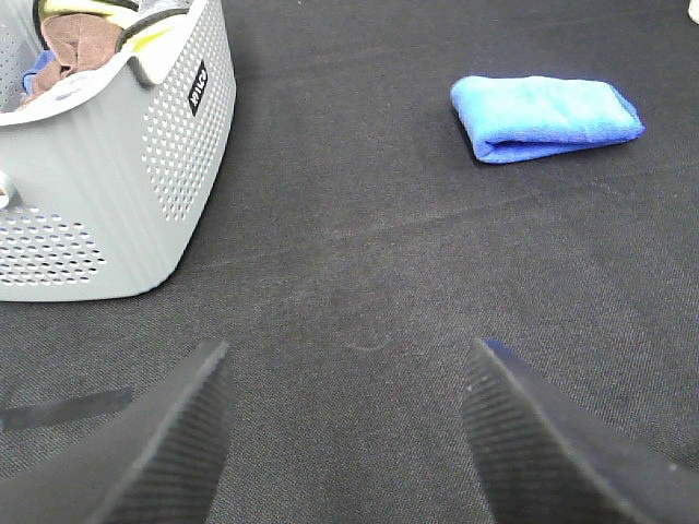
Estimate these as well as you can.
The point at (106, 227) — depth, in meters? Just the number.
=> 0.389
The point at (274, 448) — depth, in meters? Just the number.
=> 0.364
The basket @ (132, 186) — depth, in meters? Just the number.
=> 0.387
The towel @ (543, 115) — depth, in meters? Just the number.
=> 0.520
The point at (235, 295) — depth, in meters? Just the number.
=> 0.448
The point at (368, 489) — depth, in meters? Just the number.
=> 0.345
